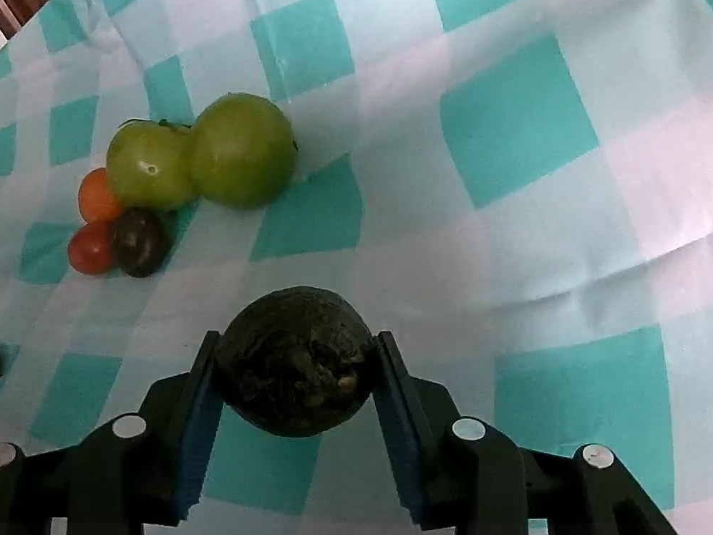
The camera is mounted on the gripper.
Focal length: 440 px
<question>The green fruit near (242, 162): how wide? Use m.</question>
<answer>roughly 0.054 m</answer>
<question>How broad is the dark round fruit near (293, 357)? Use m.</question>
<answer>roughly 0.038 m</answer>
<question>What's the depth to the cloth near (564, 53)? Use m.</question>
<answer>roughly 0.119 m</answer>
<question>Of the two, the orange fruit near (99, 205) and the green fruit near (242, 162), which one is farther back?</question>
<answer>the orange fruit</answer>
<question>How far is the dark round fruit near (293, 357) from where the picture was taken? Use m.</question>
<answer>roughly 0.098 m</answer>
